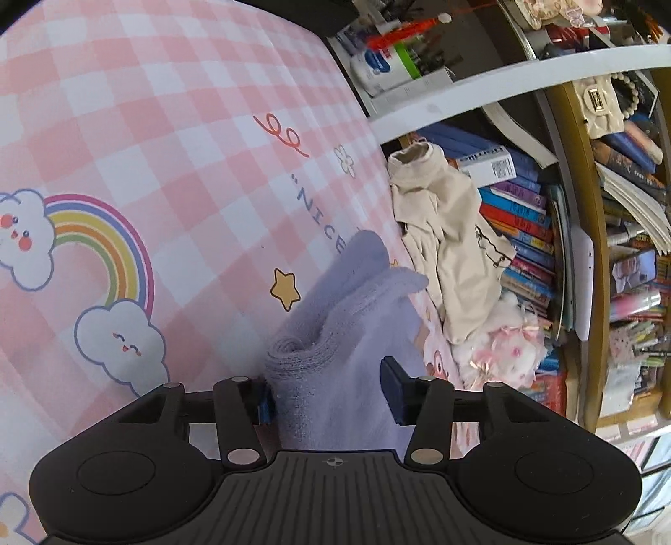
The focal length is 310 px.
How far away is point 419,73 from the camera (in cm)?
42.2

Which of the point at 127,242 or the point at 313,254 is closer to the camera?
the point at 127,242

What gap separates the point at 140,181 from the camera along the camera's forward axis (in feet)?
0.375

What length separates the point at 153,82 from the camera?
0.122m

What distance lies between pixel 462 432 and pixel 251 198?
525mm

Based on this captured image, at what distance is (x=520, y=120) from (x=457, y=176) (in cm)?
26.8

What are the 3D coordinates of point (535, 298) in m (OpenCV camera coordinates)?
(0.415, 0.017, 0.558)

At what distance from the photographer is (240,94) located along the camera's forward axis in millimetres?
185

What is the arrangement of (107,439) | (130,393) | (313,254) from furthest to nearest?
1. (313,254)
2. (130,393)
3. (107,439)

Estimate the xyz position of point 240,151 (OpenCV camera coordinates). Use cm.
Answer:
(-6.0, -8.7, 17.6)

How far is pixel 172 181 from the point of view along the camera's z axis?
0.428 feet

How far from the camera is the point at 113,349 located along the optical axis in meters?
0.093

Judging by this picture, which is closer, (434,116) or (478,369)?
(434,116)

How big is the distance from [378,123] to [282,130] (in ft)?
0.833

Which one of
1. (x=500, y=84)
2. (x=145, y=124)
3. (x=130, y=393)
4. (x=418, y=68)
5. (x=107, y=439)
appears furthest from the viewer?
(x=418, y=68)

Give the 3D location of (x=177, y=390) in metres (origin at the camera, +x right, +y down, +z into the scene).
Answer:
(-0.051, 0.032, 0.088)

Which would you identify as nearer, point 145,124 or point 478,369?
point 145,124

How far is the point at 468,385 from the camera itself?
20.33 inches

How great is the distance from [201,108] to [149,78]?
4.0 cm

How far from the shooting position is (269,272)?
0.179m

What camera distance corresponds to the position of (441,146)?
1.559 ft

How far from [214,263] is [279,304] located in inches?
1.93

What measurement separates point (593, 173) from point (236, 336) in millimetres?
531
